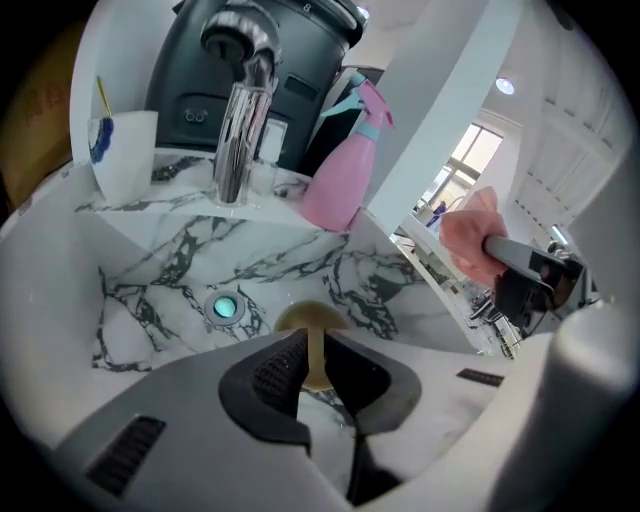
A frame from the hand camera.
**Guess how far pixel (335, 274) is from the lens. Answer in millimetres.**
Its depth is about 288 mm.

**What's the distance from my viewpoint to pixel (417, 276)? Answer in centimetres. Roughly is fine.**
About 16 cm from the camera.

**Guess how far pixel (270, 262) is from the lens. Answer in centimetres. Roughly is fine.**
Roughly 22 cm from the viewpoint.

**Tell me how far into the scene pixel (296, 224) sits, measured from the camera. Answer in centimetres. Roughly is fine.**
About 20 cm from the camera.

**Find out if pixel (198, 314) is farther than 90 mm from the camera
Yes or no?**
Yes.

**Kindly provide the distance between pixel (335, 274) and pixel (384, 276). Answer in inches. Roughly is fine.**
Roughly 4 in in a straight line.

